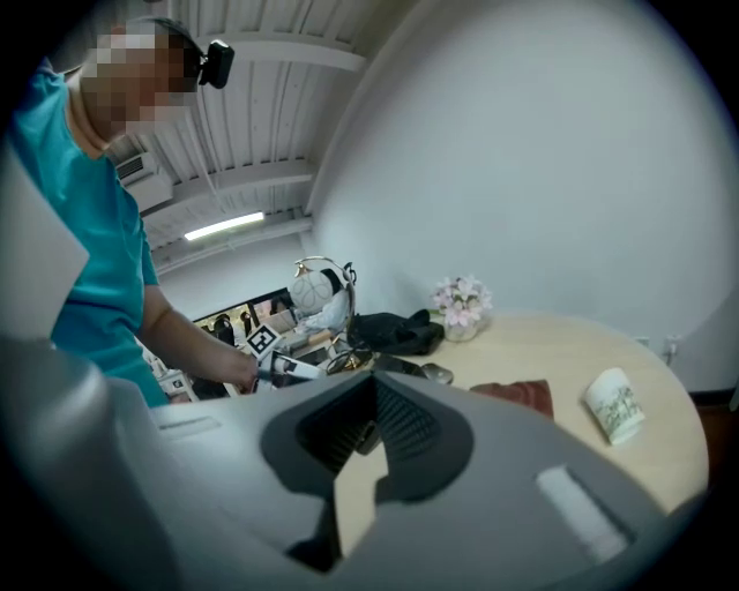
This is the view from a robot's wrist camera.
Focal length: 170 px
Input: What's the depth of the spot at x=240, y=268 in this frame? A rough figure will do.
Output: around 3.1 m
Input: Please tell me the depth of the spot at x=495, y=306 as seen from the camera. A rough figure will do.
Output: around 0.9 m
Input: What depth does the camera see the spot at x=308, y=140 at? A rough figure will do.
Output: around 1.8 m
Input: Estimate depth: the spot at x=372, y=157. A rough figure will do.
Output: around 1.3 m
Input: How far from the spot at x=254, y=266 is the spot at x=372, y=157? A rough figure will do.
Output: around 3.2 m
